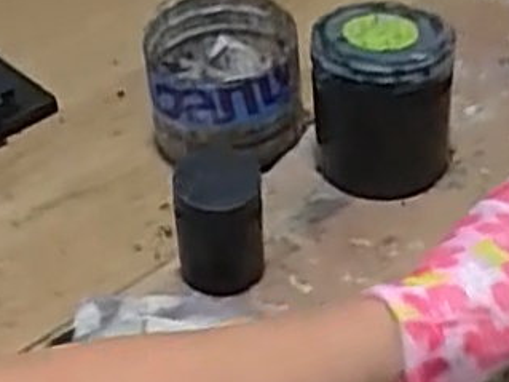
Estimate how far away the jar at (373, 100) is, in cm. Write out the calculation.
Endpoints: (381, 0), (381, 200)
Physical span: about 12.3 cm
Span in pixels = 200 - 0 = 200 px
Focal length: about 1090 px
Depth = focal length * physical span / span in pixels = 1090 * 12.3 / 200 = 67.0 cm
